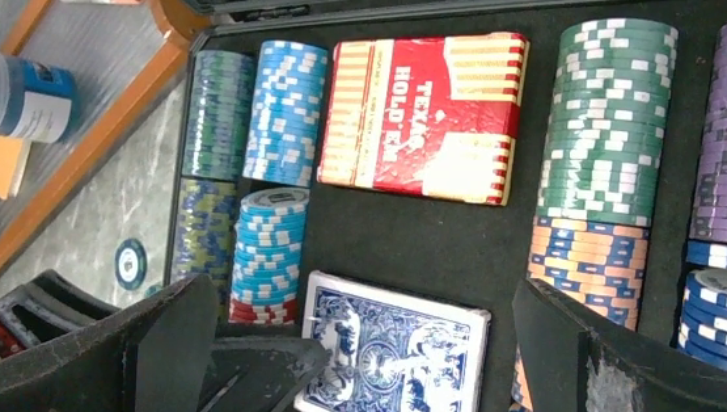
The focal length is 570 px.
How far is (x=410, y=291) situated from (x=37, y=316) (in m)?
0.140

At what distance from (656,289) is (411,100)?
0.118 meters

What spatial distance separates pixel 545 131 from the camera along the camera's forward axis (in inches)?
8.26

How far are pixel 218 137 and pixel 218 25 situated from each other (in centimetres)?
6.8

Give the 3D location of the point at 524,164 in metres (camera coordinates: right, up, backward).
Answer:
(0.062, 0.016, -0.215)

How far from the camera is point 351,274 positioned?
10.29 inches

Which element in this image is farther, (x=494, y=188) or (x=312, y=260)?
(x=312, y=260)

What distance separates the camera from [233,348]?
0.755 ft

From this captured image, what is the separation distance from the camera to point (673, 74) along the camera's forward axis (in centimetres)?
18.5

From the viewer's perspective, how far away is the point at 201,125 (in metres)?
0.309

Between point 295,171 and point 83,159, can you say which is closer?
point 295,171

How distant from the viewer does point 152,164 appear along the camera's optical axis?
0.449 metres

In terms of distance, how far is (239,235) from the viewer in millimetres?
286

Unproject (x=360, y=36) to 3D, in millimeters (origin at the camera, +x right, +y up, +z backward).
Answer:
(-1, 79, -267)

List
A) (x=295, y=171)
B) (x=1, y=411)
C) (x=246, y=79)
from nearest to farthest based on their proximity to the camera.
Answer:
(x=1, y=411)
(x=295, y=171)
(x=246, y=79)

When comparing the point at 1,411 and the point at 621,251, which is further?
the point at 621,251

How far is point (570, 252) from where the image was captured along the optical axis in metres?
0.185

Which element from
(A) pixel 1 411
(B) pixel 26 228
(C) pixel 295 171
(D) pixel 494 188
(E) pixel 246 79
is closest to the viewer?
(A) pixel 1 411

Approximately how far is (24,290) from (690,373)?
0.207m

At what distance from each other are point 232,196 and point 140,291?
7.42 inches

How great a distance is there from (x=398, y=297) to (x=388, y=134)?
6.9cm

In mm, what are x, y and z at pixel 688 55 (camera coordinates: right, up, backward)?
(108, 50, -184)

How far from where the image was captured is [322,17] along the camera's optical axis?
28.0cm
